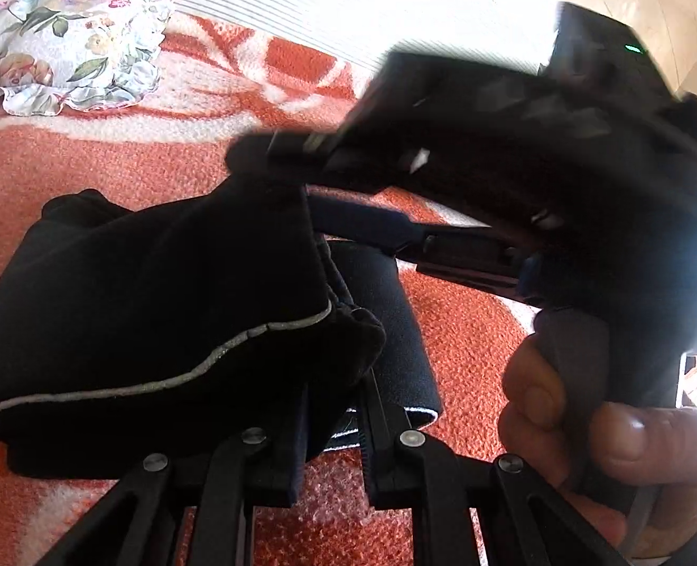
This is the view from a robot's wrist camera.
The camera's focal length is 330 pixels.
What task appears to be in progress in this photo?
Folding a black garment
Estimate the camera's range to the orange blanket seen at 72,171.
16.8 centimeters.
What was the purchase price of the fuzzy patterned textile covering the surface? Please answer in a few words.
The photo cannot tell.
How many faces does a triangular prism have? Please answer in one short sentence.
A triangular prism has five faces.
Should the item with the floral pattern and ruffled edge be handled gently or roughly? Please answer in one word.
Gently
